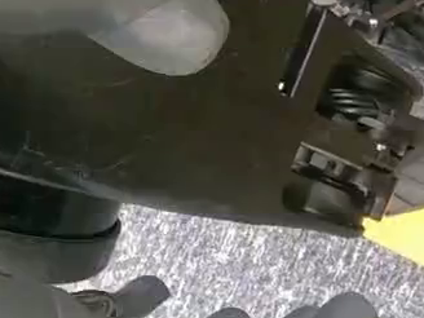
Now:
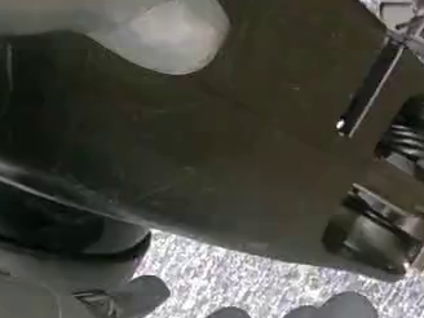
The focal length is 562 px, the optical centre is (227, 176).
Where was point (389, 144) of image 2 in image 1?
[331, 105]
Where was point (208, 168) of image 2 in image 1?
[166, 136]
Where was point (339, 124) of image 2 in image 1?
[280, 86]
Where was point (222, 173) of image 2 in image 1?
[180, 140]
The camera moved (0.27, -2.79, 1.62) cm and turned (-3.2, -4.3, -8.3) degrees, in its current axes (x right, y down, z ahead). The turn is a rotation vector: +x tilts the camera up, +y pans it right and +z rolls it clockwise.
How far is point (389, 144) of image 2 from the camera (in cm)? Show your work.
Same point in image 1: (331, 105)
Lens distortion: small
With the camera's turn undone = (331, 105) rotated by (3.2, 4.3, 8.3) degrees = (388, 91)
Parallax in y = 91 − 144 = -53 px
Pixels from centre = 91 − 176 = -85 px
Depth = (focal length × move down − pixels from centre × move ahead) / parallax = (562 × (-2.79) − (-85) × 1.62) / (-53) = (-1567.98 − (-137.7)) / (-53) = -1430.28 / (-53) = 27.0 cm
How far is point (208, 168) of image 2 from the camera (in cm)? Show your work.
Same point in image 1: (166, 136)
Lens distortion: small
With the camera's turn undone = (166, 136) rotated by (3.2, 4.3, 8.3) degrees = (217, 99)
Parallax in y = 99 − 168 = -69 px
Pixels from centre = 99 − 176 = -77 px
Depth = (focal length × move down − pixels from centre × move ahead) / parallax = (562 × (-2.79) − (-77) × 1.62) / (-69) = (-1567.98 − (-124.74)) / (-69) = -1443.24 / (-69) = 20.9 cm
